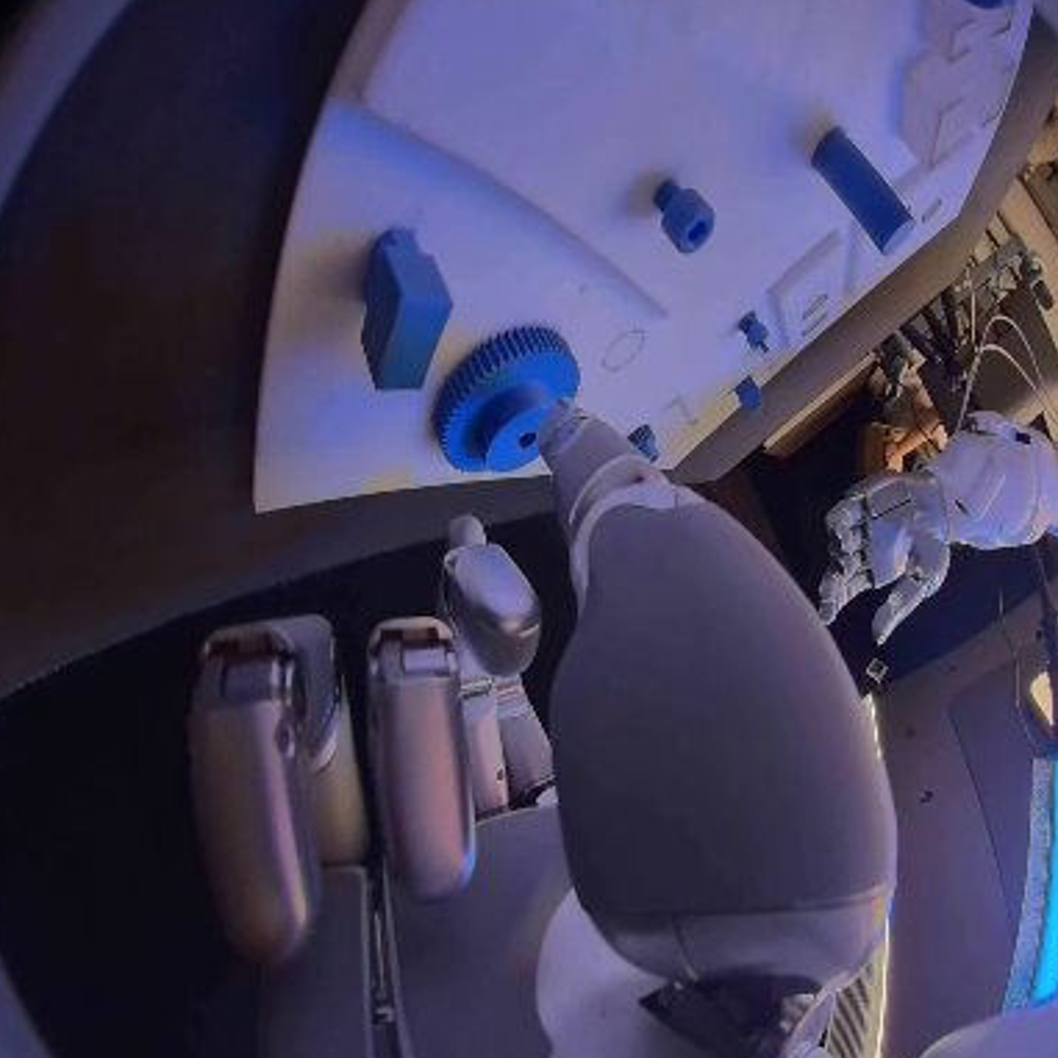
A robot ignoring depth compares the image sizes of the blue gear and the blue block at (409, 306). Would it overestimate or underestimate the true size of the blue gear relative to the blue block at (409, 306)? underestimate
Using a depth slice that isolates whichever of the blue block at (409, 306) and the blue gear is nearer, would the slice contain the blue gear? no
